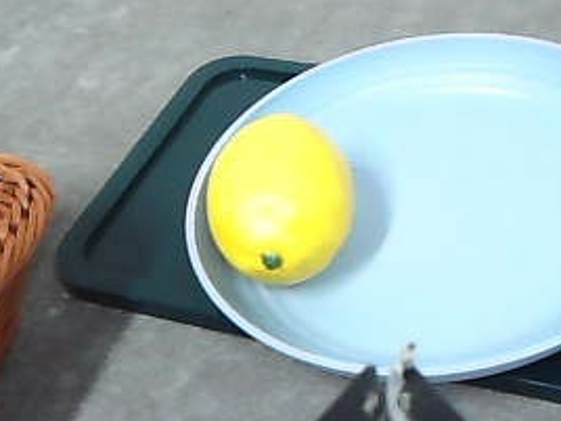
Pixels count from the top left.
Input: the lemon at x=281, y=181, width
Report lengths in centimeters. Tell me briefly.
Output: Somewhere near 6.1 cm.
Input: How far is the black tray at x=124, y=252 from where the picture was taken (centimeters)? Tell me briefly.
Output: Somewhere near 40.9 cm.
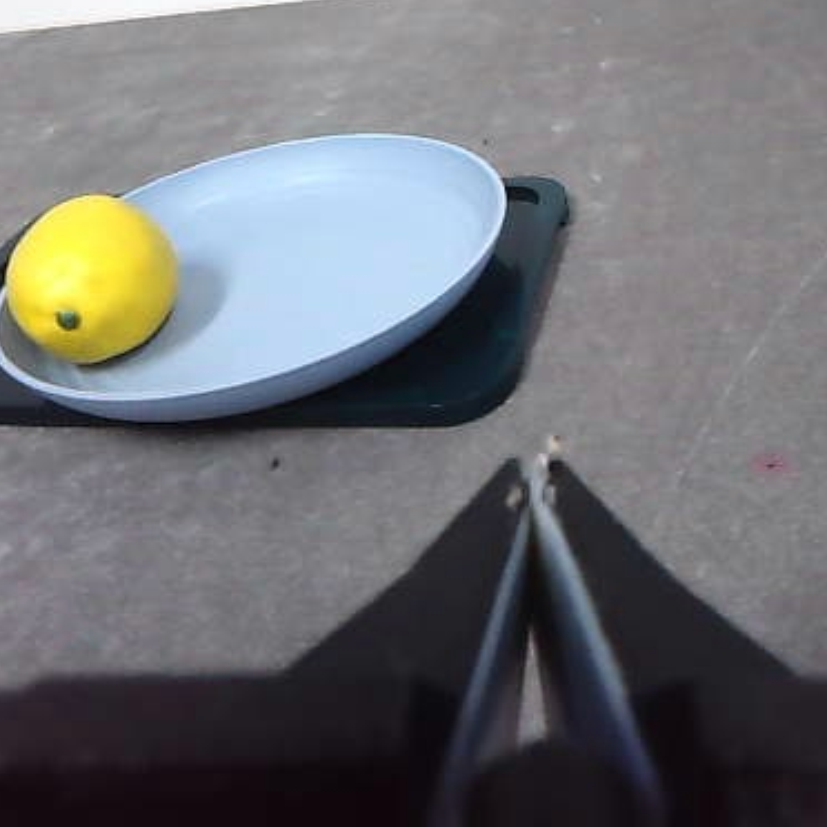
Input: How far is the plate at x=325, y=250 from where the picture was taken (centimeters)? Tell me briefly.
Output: Somewhere near 42.2 cm.
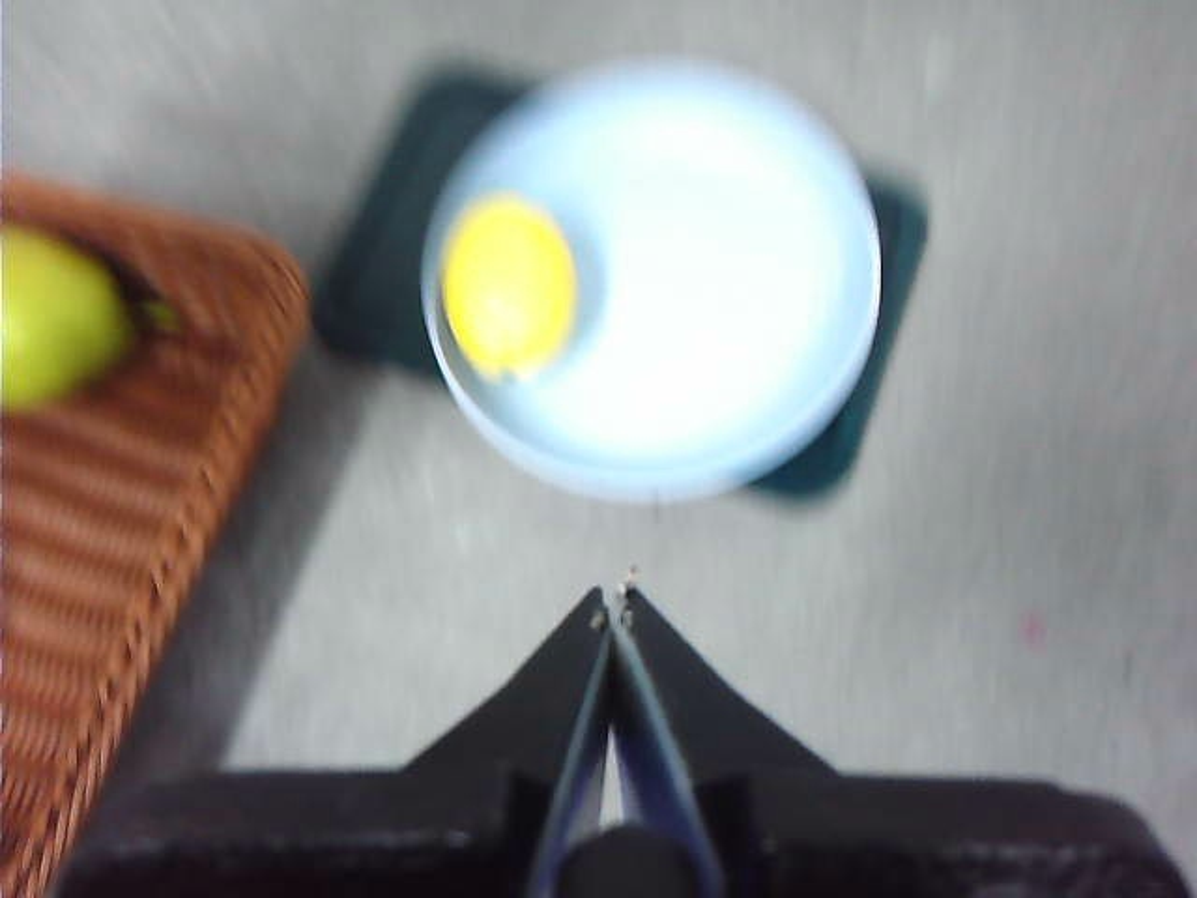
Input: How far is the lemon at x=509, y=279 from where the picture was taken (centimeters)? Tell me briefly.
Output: Somewhere near 34.1 cm.
